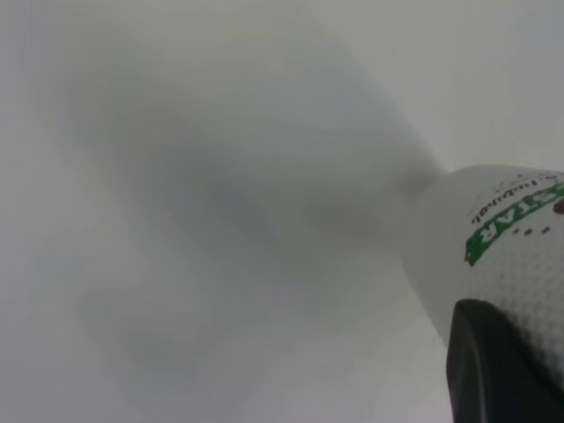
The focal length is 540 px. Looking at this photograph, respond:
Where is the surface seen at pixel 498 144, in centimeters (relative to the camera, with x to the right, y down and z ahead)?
(10.4, -3.7, 26.9)

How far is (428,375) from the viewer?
271 millimetres

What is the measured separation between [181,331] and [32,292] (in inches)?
2.76

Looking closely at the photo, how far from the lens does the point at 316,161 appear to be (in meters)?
0.261

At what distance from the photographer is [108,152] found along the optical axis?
25.2cm

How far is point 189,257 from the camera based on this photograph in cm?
25.8

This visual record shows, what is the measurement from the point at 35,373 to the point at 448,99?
0.774ft

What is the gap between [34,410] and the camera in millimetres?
254

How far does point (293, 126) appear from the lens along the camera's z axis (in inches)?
10.21

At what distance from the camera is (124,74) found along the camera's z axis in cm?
25.1

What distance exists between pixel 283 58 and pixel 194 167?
67mm

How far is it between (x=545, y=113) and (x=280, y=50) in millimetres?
134

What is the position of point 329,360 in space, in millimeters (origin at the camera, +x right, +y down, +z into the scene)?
(20, 71, 266)

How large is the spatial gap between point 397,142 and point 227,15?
0.101 metres

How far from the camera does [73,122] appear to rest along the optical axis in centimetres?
25.0

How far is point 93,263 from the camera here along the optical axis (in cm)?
25.3

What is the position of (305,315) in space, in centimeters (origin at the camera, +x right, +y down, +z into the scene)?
(0.8, 4.8, 26.4)

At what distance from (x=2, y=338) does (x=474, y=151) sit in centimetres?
24.1
